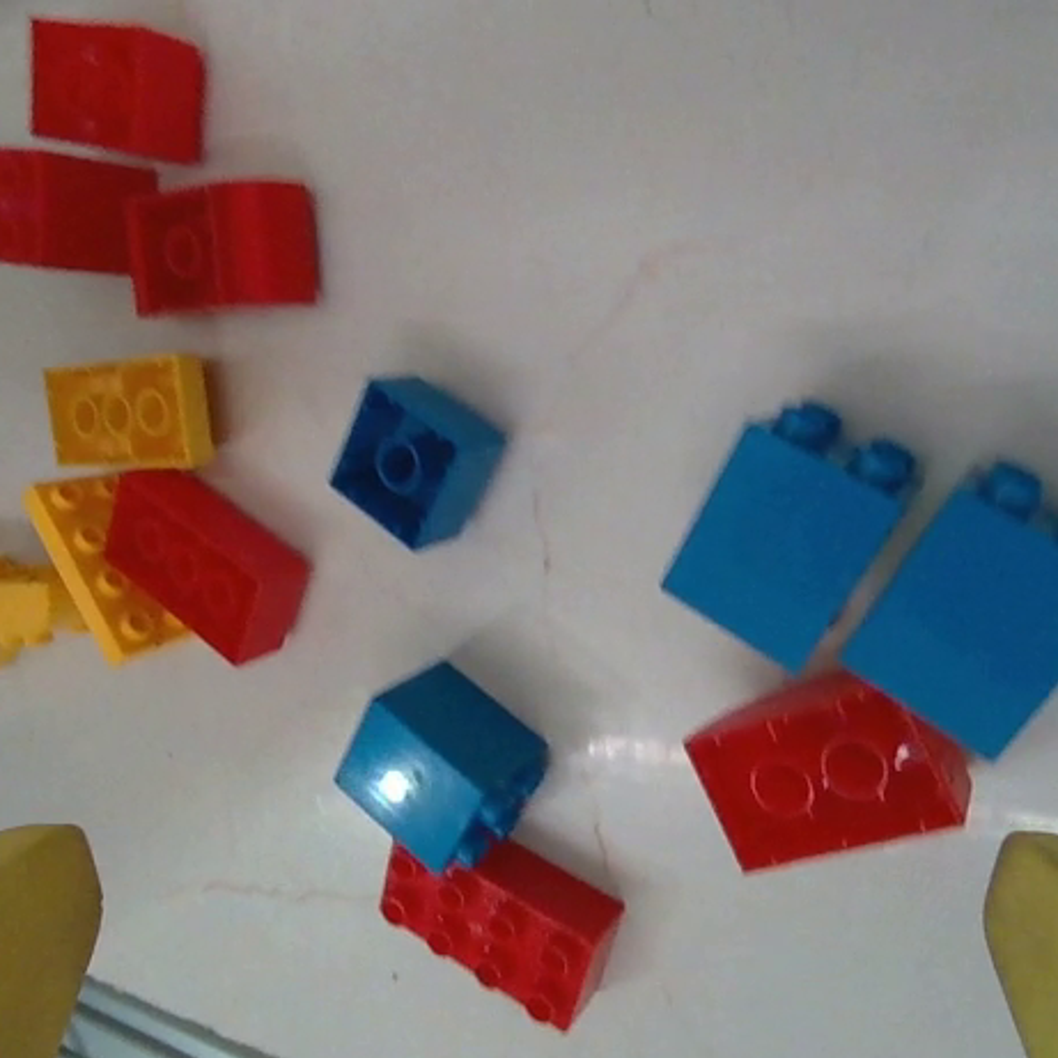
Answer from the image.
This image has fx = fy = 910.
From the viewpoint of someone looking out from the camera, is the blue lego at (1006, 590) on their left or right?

right

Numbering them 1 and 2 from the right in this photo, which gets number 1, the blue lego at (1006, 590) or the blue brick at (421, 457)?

the blue lego

